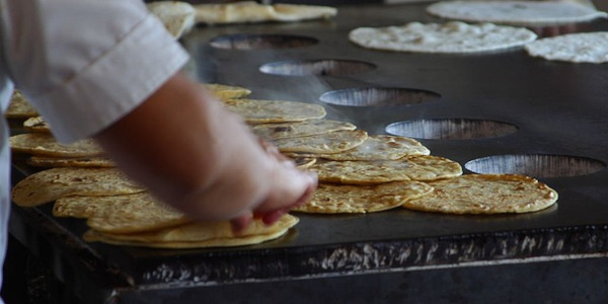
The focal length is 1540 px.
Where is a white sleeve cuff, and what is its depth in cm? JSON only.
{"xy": [114, 83], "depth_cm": 123.8}
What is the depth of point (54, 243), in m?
1.628
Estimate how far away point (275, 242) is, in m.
1.545
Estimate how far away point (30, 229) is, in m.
1.704
